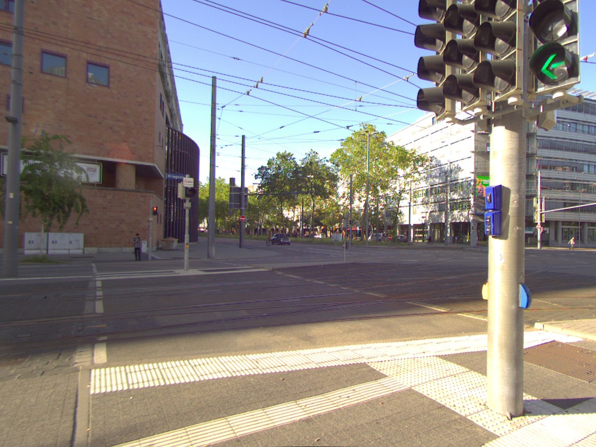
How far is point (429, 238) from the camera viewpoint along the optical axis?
63455 millimetres

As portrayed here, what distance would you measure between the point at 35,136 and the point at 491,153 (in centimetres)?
2943

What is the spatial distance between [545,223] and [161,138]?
201 ft

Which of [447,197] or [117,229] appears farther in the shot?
[447,197]

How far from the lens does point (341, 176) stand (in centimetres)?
6524

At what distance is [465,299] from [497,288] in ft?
18.9

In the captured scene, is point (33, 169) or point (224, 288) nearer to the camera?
point (224, 288)

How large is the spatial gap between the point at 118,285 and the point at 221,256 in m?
14.3

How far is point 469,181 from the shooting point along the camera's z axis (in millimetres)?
59415

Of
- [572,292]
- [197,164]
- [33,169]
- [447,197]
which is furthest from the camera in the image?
[447,197]

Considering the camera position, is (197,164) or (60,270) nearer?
(60,270)

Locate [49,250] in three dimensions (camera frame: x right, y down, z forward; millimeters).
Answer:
(-16367, 1756, 25045)

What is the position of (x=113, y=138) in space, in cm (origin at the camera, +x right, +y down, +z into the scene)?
(-1339, -597, 2747)

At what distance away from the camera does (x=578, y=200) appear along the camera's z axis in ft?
198

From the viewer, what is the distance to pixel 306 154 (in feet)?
183

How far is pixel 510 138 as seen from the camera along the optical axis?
2.91m

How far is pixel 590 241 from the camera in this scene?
61.9 meters

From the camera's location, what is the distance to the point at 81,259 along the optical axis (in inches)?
829

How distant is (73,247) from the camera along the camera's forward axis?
25.7 metres

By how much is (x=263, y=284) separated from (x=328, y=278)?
8.54ft

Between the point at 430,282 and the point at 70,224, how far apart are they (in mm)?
24822

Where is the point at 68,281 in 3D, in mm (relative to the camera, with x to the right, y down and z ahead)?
(-6251, 1529, 10342)

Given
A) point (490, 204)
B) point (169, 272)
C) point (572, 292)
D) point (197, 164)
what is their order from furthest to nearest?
point (197, 164) > point (169, 272) > point (572, 292) > point (490, 204)
